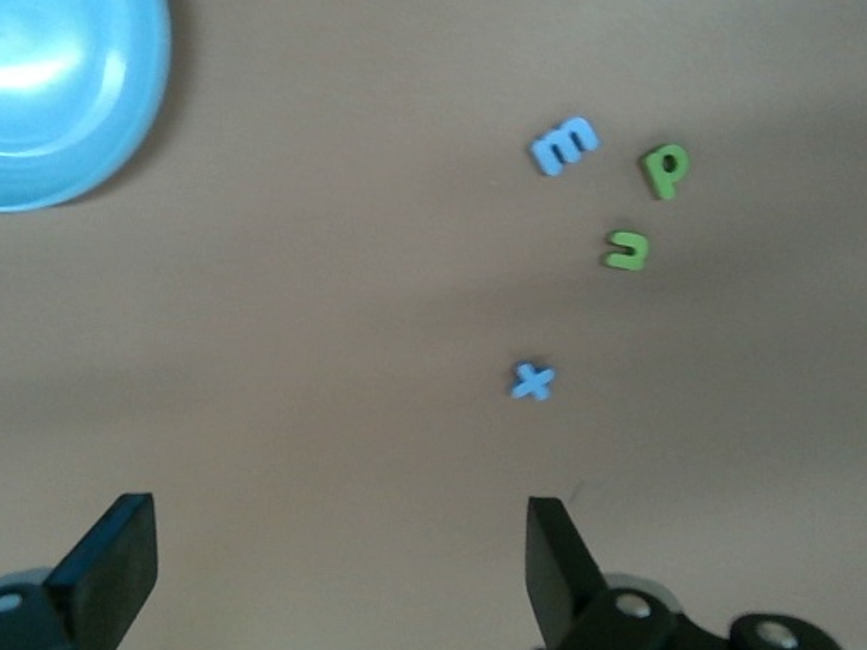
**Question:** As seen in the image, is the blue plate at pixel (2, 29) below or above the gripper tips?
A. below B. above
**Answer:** B

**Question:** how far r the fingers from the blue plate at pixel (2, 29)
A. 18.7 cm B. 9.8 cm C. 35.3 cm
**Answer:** C

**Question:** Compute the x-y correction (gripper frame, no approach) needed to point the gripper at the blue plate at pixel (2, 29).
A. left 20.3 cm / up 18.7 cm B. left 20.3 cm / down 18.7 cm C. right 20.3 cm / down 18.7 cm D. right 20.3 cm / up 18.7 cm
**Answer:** A

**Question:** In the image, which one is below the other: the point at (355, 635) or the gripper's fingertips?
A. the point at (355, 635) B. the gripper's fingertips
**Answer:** A

